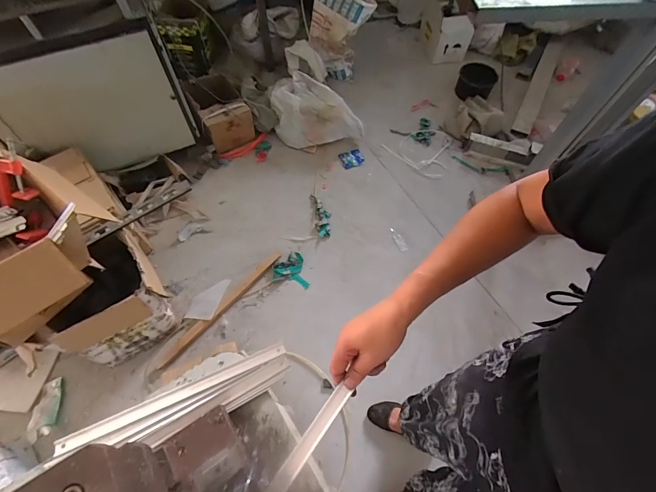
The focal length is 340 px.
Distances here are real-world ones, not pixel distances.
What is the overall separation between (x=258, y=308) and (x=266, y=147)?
3.308ft

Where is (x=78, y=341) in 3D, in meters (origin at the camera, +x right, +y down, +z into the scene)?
(-0.843, 0.325, 1.153)

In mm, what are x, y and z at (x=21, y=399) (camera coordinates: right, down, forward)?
(-1176, 588, 1307)

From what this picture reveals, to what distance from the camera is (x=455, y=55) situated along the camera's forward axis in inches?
85.42

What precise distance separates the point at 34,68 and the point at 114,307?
0.92 m

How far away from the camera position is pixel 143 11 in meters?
1.25

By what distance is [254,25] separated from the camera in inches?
80.50

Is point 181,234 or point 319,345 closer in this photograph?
point 319,345

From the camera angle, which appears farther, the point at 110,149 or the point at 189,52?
the point at 189,52

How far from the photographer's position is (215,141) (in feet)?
6.11

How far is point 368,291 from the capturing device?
1.59 m

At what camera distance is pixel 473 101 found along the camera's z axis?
6.296 feet

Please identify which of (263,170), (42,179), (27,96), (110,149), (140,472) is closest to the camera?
(140,472)

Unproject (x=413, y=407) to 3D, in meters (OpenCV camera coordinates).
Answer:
(0.227, 0.429, 0.907)

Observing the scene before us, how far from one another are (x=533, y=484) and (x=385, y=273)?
1.27 m

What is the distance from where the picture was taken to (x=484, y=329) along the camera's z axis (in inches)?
58.92

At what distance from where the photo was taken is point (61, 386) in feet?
4.33

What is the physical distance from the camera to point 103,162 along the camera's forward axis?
1631 mm

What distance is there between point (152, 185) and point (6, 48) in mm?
698

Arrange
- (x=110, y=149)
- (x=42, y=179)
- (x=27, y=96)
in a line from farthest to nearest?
(x=110, y=149) → (x=27, y=96) → (x=42, y=179)

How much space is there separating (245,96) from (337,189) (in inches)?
29.04

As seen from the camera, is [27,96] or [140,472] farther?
[27,96]

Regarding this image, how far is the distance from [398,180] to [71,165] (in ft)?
5.00
